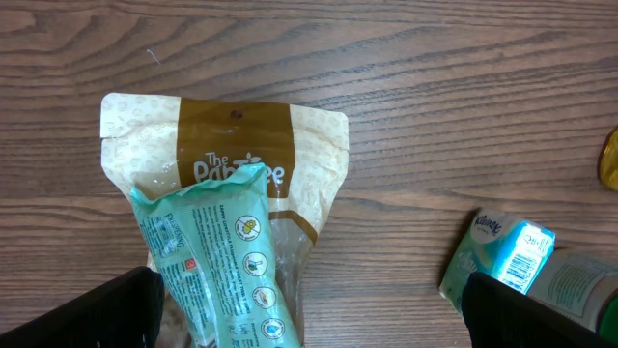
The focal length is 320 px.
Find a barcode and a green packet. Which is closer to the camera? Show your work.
Barcode: at (522, 267), depth ≈ 19.0 cm
Green packet: at (205, 225), depth ≈ 15.8 cm
Depths: 15.8 < 19.0
Closer to the camera: green packet
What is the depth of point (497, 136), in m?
0.238
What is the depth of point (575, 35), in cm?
23.5
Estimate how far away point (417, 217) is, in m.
0.238
